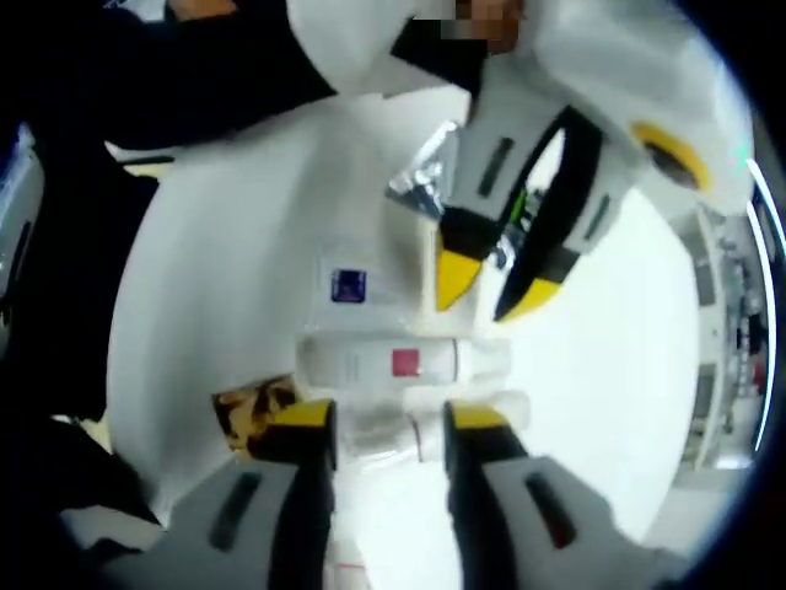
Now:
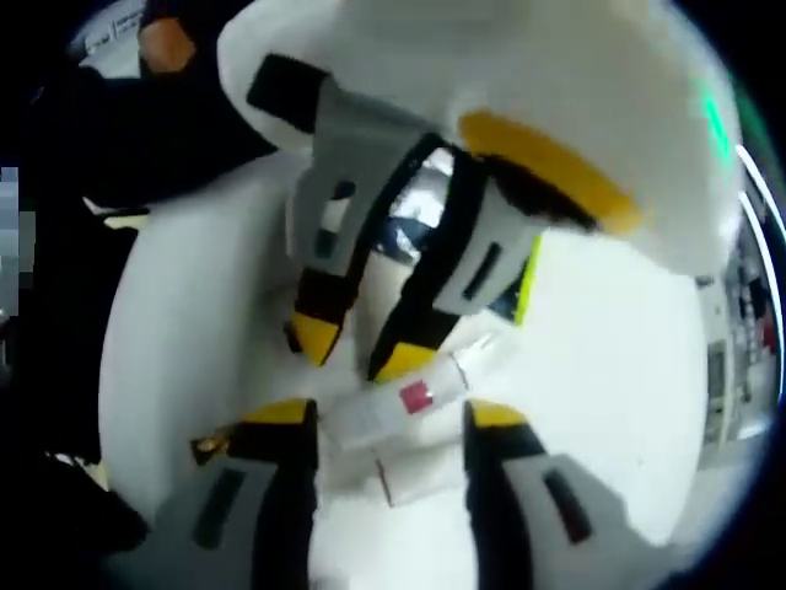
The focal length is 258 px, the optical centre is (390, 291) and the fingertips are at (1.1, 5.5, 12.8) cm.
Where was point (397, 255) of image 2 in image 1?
[433, 212]
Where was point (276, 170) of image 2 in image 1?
[322, 123]
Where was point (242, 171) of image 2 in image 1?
[280, 123]
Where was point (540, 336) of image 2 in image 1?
[543, 332]
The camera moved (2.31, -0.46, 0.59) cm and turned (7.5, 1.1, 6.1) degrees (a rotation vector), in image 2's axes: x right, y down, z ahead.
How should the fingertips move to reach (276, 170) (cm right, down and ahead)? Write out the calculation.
In image 1: (322, 123)
Lens distortion: too large to triangulate
Depth by eye ~ 19.9 cm
Right of the camera ~ -10.3 cm
Down from the camera ~ -11.0 cm
Offset = (right, down, depth) - fingertips = (-10.3, -11.0, 19.9) - (1.1, 5.5, 12.8) = (-11.4, -16.5, 7.1) cm
Between the fingers? no
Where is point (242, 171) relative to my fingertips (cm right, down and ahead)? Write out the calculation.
In image 1: (280, 123)
Lens distortion: too large to triangulate
Depth by eye ~ 19.4 cm
Right of the camera ~ -14.0 cm
Down from the camera ~ -11.3 cm
Offset = (right, down, depth) - fingertips = (-14.0, -11.3, 19.4) - (1.1, 5.5, 12.8) = (-15.1, -16.8, 6.6) cm
Between the fingers? no
